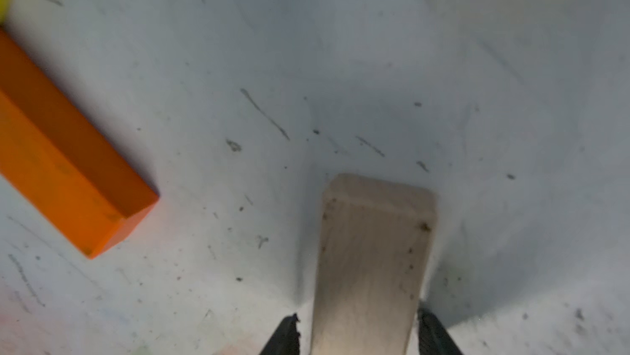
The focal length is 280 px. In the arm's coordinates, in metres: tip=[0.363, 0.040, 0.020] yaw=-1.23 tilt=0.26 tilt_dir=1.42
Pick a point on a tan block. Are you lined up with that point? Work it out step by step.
Tan block: pixel (370, 275)
Spot straight below the gripper: (354, 327)
Gap right in the picture ≈ 0.007 m
Gap up in the picture ≈ 0.027 m
Picture right, in the arm's axes = (cos(yaw), sin(yaw)) = (cos(-1.23), sin(-1.23)) = (0.334, -0.942)
Picture up, in the arm's axes = (-sin(yaw), cos(yaw)) = (0.942, 0.334)
Move = gap right × picture right + gap up × picture up = 0.007 × (0.334, -0.942) + 0.027 × (0.942, 0.334) = (0.028, 0.002) m
Target = tip + move = (0.363, 0.040) + (0.028, 0.002) = (0.391, 0.042) m
Length of the move = √(0.028² + 0.002²) = 0.028 m
Lined up (within 0.02 m)? 0.028 ≥ 0.02, so no
